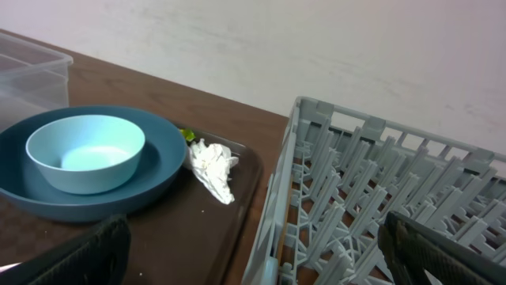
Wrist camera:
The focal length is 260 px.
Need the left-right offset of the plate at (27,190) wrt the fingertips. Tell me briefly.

About 0.238 m left, I think.

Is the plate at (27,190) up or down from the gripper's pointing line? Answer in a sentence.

It's down in the gripper's frame.

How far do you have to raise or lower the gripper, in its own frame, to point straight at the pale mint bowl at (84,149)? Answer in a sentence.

Go 0.081 m down.

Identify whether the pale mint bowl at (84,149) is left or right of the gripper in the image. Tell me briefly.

My answer: left.

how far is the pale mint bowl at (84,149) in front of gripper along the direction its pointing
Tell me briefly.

Something like 0.233 m.

